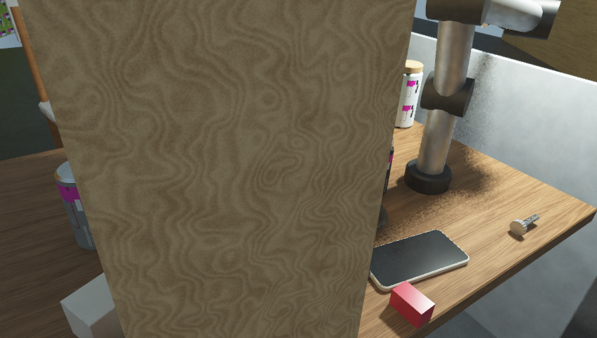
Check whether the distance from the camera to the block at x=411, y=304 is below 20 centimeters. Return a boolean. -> false
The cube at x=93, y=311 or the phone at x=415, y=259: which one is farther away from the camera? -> phone
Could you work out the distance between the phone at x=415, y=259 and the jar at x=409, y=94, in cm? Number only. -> 45.8
